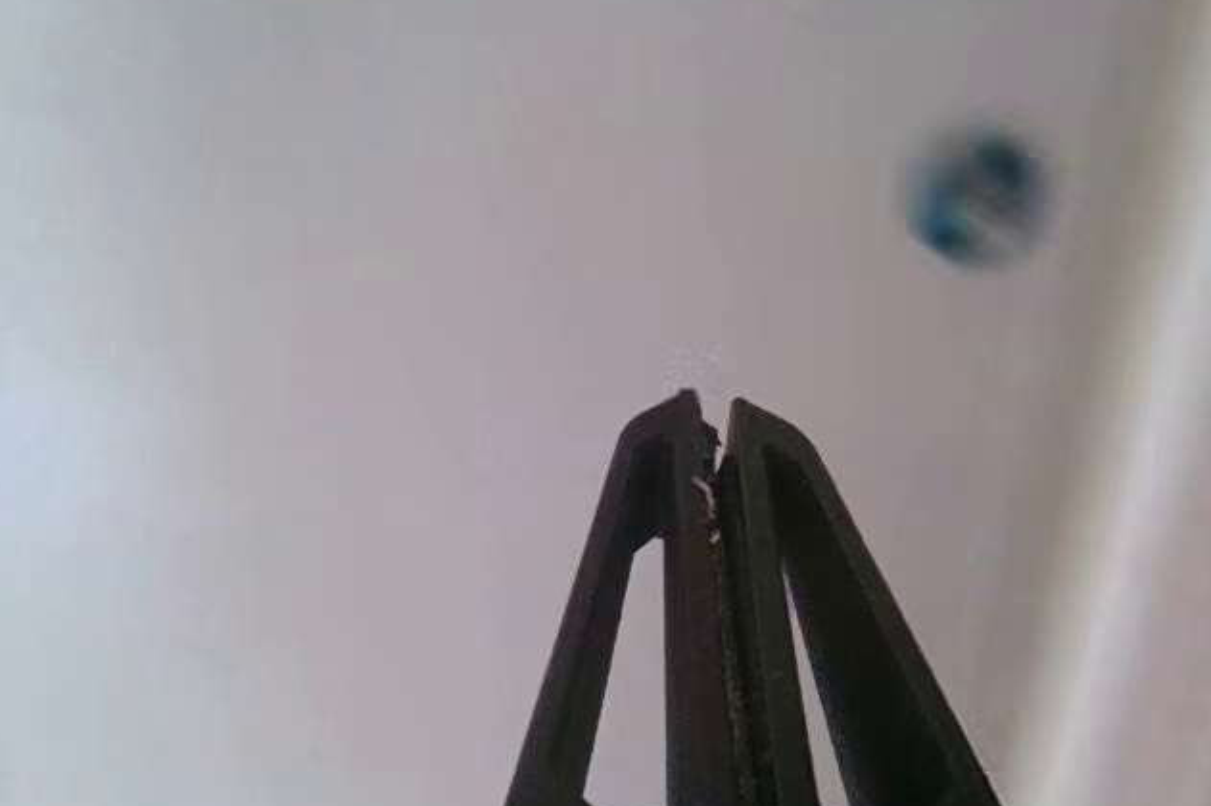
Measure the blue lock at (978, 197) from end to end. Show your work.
Physical size ≈ 5.5 cm
Endpoints: (971, 268), (986, 127)
Apparent size = √((986 − 971)² + (268 − 127)²) = 142 px
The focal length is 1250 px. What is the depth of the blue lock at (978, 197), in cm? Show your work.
Depth = focal length × physical size / apparent size = 1250 × 5.5 / 142 = 48.4 cm
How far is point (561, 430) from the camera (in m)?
0.516
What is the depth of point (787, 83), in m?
0.455
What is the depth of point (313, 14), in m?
0.415
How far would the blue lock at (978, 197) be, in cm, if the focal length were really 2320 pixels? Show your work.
Depth = focal length × physical size / apparent size = 2320 × 5.5 / 142 = 89.9 cm
